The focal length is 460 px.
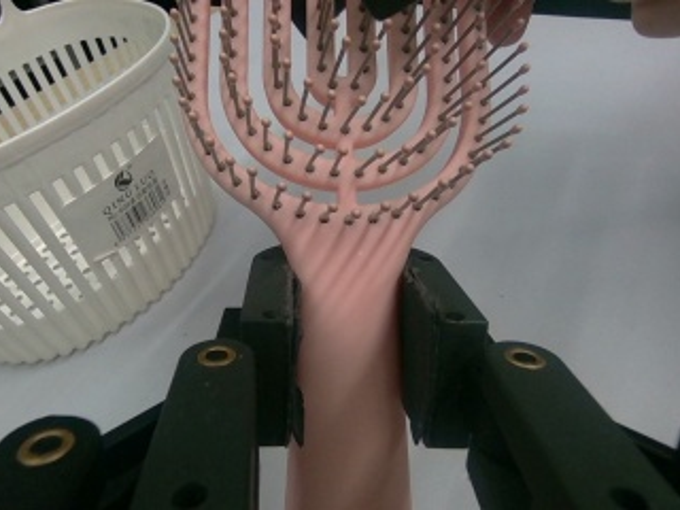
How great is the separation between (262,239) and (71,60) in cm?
14.1

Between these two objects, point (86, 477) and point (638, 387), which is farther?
point (638, 387)

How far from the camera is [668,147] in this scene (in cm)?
27.9

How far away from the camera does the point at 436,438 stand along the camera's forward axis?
0.08 m

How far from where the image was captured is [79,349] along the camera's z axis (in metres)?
0.20

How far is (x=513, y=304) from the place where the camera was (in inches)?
8.28

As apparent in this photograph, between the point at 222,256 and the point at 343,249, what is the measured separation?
0.529 ft

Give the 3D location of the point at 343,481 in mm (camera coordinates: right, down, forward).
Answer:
(0, 42, 86)

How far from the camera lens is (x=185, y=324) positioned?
209mm

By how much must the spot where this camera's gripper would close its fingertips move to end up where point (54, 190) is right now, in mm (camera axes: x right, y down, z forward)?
(-95, -29, 32)

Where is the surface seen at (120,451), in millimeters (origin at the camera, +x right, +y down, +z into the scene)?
(-31, 28, 62)

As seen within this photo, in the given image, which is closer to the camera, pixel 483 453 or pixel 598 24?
pixel 483 453

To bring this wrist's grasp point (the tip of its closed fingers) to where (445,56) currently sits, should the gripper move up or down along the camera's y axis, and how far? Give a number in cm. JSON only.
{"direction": "up", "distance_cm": 4.4}

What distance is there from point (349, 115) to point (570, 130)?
0.846 ft

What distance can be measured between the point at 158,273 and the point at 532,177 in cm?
20.8

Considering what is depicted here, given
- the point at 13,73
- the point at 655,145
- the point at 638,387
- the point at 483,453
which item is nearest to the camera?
the point at 483,453

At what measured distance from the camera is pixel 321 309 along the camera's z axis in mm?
89

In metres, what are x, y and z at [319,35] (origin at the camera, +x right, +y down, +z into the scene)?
(-0.004, -0.042, 0.087)

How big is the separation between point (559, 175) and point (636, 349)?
4.39 inches

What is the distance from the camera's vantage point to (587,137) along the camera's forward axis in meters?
0.29

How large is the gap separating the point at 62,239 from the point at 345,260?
0.480ft

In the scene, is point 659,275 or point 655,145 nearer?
point 659,275

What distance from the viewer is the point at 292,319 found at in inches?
3.07

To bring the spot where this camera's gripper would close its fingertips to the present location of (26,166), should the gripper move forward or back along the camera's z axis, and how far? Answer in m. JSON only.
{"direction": "forward", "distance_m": 0.021}

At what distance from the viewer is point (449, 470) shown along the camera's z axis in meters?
0.16

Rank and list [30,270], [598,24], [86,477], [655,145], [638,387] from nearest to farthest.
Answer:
[86,477] → [30,270] → [638,387] → [655,145] → [598,24]

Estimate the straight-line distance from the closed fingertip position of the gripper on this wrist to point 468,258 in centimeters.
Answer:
13.2
